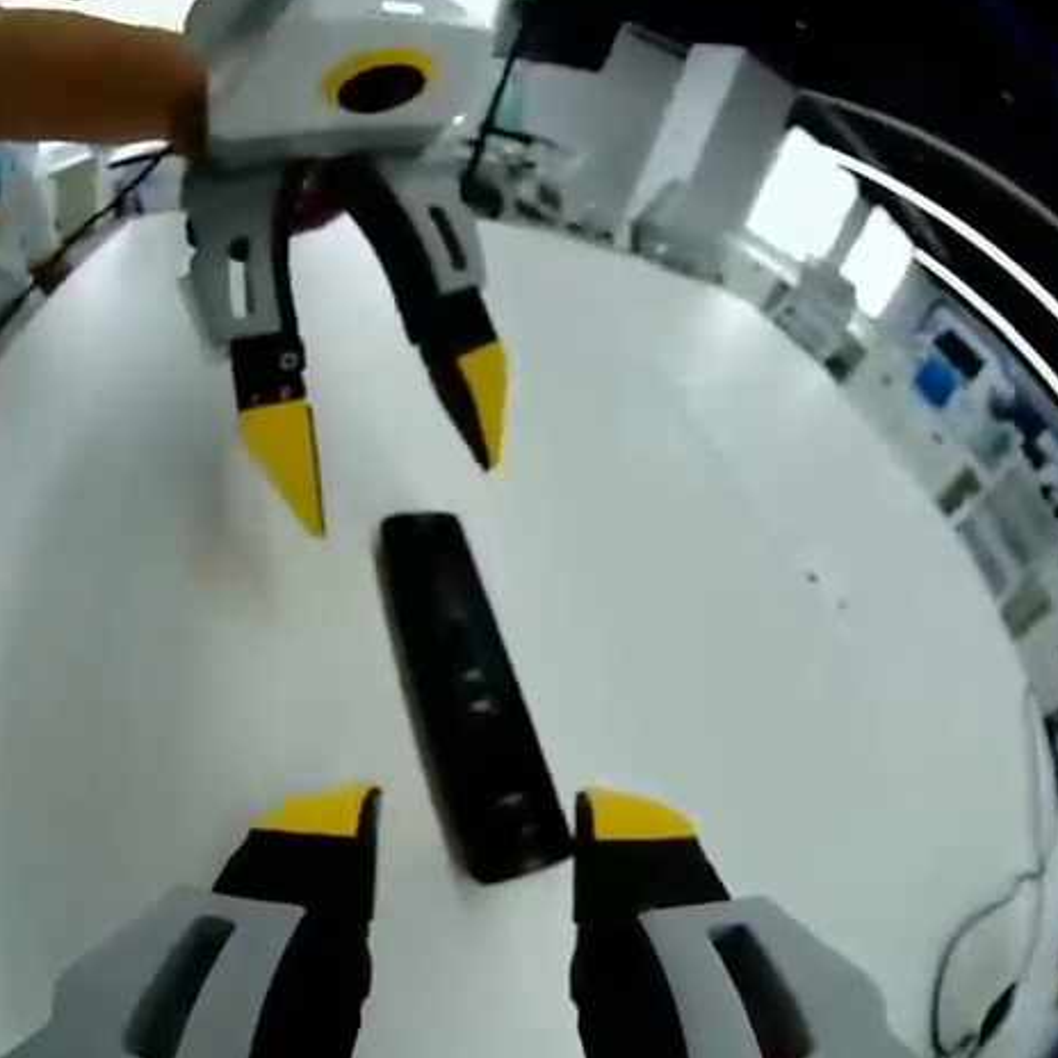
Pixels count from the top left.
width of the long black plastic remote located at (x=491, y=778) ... 41 millimetres
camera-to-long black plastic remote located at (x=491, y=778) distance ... 157 millimetres
